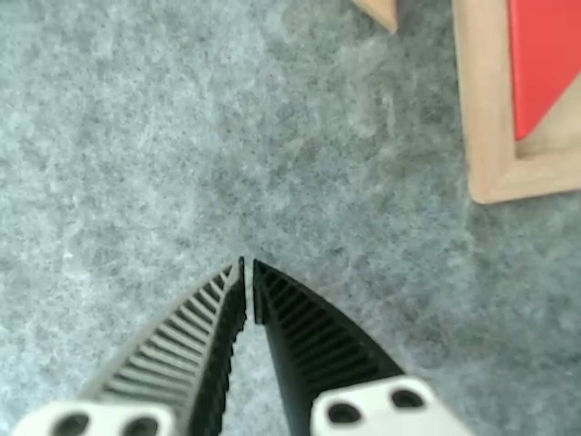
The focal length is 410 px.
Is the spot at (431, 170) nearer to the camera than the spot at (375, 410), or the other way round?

spot at (375, 410)

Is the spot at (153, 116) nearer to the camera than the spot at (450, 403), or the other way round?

spot at (153, 116)

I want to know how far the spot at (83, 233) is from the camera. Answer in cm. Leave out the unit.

13.1

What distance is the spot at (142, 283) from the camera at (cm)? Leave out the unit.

13.5

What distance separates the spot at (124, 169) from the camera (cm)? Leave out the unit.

12.5

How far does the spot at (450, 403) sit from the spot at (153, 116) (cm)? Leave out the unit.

13.4

